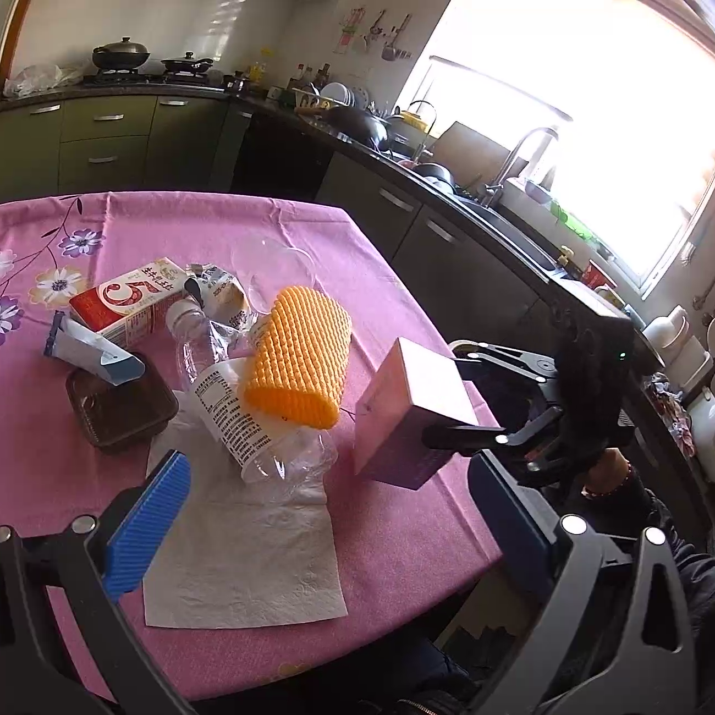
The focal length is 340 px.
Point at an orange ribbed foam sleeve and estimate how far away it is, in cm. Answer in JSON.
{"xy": [301, 358], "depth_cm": 20.8}
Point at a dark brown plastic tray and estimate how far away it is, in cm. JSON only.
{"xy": [122, 407], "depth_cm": 21.6}
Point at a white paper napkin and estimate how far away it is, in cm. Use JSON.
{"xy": [243, 561], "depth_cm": 18.1}
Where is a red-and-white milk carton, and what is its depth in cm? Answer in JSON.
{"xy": [128, 300], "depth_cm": 24.2}
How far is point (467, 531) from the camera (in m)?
0.254
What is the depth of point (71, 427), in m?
0.188
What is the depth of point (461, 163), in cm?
112.8
